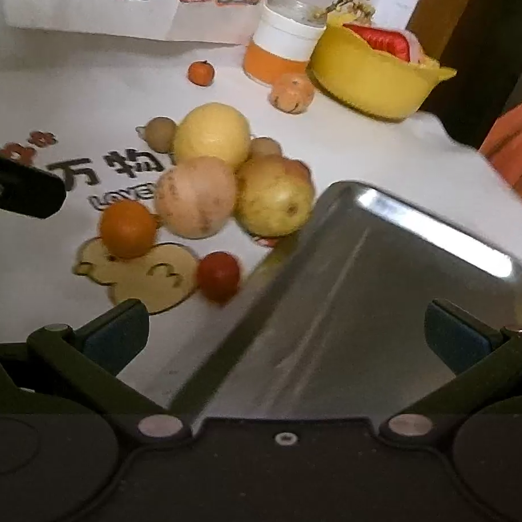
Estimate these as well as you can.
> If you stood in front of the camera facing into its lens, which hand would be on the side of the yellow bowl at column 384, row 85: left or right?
left
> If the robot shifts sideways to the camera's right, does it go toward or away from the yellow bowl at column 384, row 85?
toward
